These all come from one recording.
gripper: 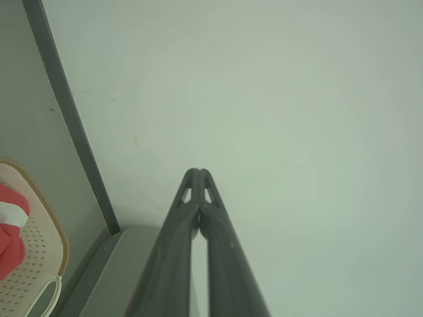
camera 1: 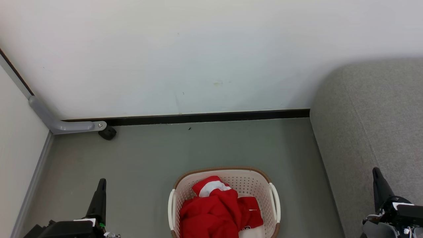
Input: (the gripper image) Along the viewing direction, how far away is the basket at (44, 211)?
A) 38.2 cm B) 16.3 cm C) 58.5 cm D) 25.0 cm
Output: A)
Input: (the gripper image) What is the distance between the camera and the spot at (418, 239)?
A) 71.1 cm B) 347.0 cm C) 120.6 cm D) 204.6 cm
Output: A)
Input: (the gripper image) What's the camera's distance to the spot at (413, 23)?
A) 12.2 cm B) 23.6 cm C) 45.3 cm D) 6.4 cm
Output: C)
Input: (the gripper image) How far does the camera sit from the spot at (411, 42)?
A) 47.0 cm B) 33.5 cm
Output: A)
